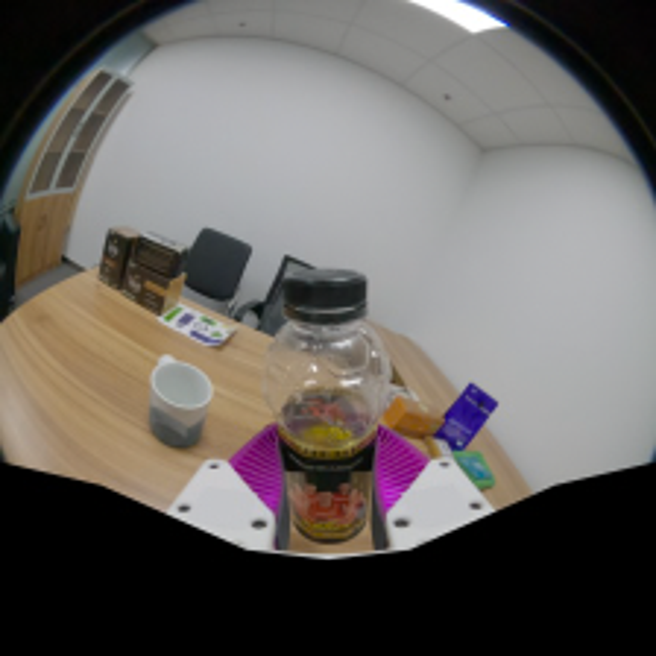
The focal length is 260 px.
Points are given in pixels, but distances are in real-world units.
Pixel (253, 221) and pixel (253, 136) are 2.1 ft apart.
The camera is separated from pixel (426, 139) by 4.9 ft.
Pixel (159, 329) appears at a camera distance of 1.6 ft.
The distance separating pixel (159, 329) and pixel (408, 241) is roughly 5.7 ft.
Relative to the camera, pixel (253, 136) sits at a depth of 4.4 ft.
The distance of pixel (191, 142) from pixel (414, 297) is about 6.9 ft.
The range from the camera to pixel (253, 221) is 5.1 ft.
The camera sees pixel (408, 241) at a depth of 5.8 ft.
